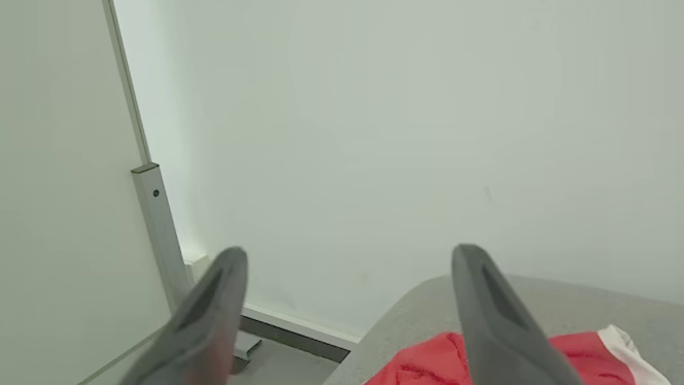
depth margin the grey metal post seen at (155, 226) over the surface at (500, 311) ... 820mm
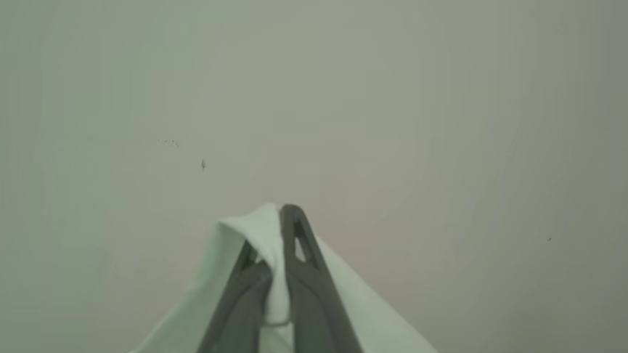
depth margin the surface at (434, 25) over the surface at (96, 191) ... 129mm
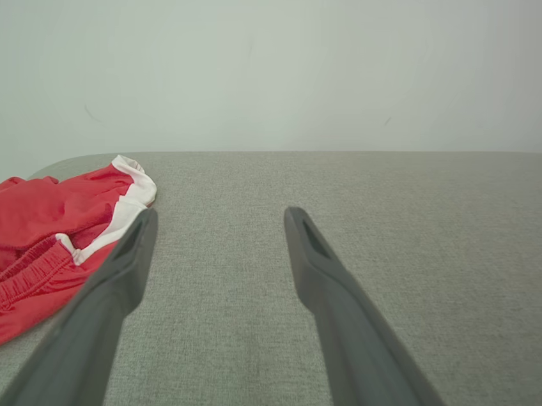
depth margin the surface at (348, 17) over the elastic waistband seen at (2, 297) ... 361mm
